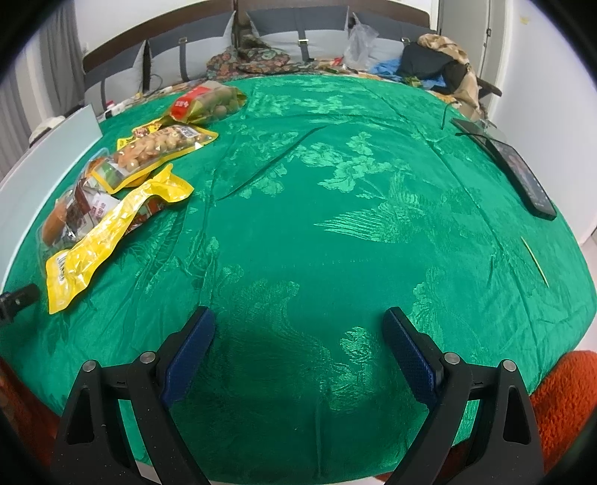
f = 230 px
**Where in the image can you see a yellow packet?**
(108, 238)

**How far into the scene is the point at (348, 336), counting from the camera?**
111mm

